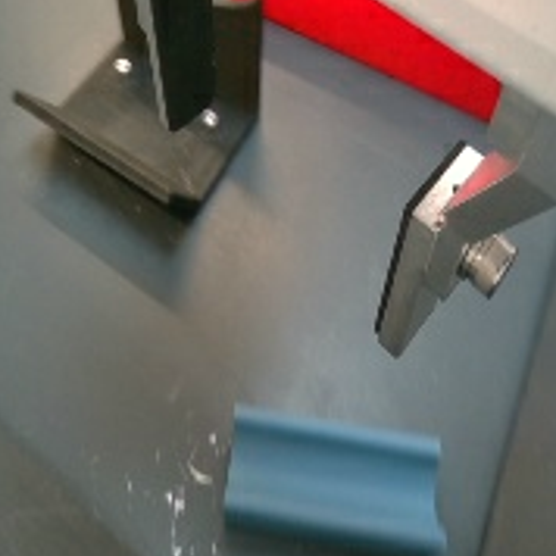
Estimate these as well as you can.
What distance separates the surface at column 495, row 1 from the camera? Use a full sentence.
The depth of the surface at column 495, row 1 is 2.7 inches.

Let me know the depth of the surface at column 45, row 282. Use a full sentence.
The camera's distance to the surface at column 45, row 282 comes out to 11.1 inches.

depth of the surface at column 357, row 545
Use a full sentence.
The surface at column 357, row 545 is at a depth of 8.9 inches.

